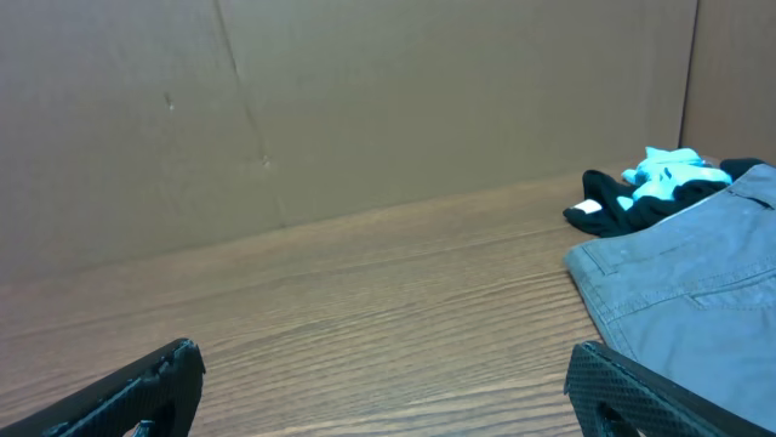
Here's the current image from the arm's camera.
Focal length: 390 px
Test item: indicate whether the grey trousers located at [691, 305] is located left or right of the gripper. Answer: Right
What is the depth gap between the gripper fingertips and the grey trousers located at [691, 305], along the approach direction only, in inches? Answer: 6.9 inches
